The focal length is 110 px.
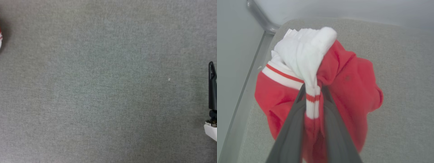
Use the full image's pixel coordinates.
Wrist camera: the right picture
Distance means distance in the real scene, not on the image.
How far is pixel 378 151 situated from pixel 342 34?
0.266m

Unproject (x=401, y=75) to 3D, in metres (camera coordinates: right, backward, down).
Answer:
(0.167, -0.248, -0.013)

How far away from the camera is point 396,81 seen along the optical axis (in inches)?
9.62

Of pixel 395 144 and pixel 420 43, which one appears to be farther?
pixel 420 43

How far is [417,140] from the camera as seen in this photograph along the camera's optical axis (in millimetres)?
211

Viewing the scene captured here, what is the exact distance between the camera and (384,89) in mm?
239

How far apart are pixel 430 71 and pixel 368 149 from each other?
0.730 ft

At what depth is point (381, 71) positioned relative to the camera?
25.2 centimetres

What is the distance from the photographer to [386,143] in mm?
211

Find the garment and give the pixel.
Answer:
(350, 84)

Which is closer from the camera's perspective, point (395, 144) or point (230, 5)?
point (395, 144)

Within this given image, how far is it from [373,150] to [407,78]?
0.549ft

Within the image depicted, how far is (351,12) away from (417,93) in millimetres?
347

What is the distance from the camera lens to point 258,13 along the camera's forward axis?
0.480 m

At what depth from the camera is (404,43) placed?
279 mm

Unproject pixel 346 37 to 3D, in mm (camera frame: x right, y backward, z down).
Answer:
(54, -280, -112)

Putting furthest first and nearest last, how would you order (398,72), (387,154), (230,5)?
(230,5), (398,72), (387,154)

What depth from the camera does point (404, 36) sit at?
0.287 metres
